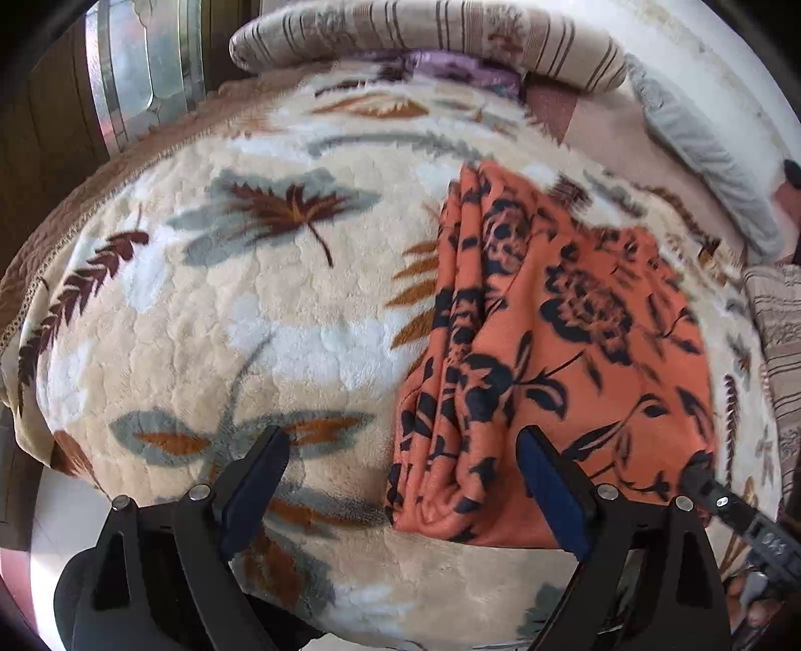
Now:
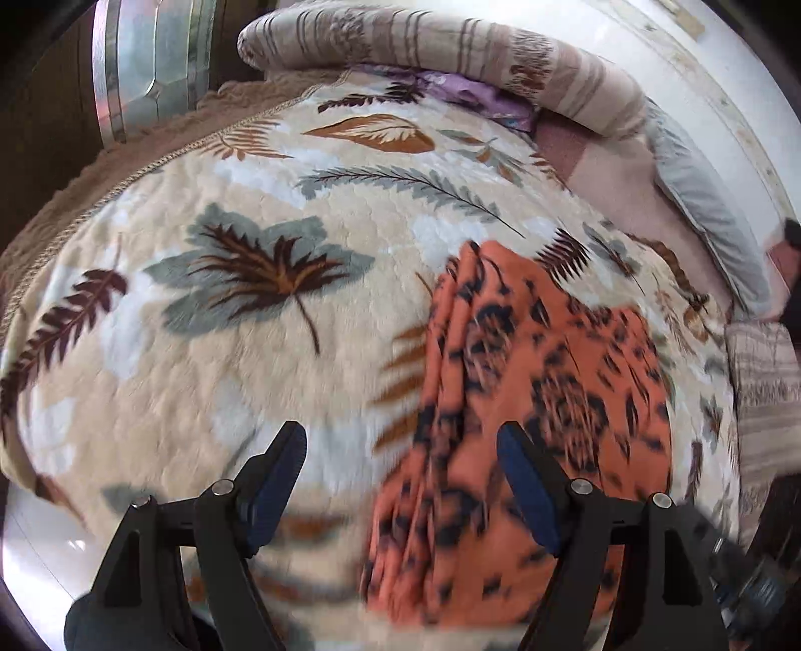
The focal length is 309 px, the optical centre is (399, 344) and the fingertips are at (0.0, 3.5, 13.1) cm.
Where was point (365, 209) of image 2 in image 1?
[368, 160]
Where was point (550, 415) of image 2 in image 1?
[573, 301]
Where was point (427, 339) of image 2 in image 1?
[438, 246]
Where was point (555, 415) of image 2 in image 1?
[578, 304]
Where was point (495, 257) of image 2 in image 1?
[496, 172]
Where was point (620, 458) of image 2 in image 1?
[653, 355]
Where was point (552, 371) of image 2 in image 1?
[569, 266]
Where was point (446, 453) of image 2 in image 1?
[469, 332]
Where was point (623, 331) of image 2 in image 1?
[634, 244]
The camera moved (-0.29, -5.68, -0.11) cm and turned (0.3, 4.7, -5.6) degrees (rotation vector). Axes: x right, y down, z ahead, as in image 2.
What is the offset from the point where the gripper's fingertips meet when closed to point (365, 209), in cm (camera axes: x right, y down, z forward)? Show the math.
Same point in image 1: (368, 160)
Lens distortion: too large to triangulate
Depth by eye ≈ 25.5 cm
Right of the camera ≈ -3.1 cm
Down from the camera ≈ -12.0 cm
Offset = (right, down, depth) − fingertips = (-3.1, -12.0, 25.5) − (0.0, 3.5, 13.1) = (-3.1, -15.5, 12.4) cm
Between the fingers? no
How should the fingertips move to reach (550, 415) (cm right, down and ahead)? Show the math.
Same point in image 1: (573, 301)
Lens distortion: too large to triangulate
Depth by eye ≈ 15.8 cm
Right of the camera ≈ 8.6 cm
Down from the camera ≈ 4.1 cm
Offset = (right, down, depth) − fingertips = (8.6, 4.1, 15.8) − (0.0, 3.5, 13.1) = (8.6, 0.6, 2.7) cm
Between the fingers? no
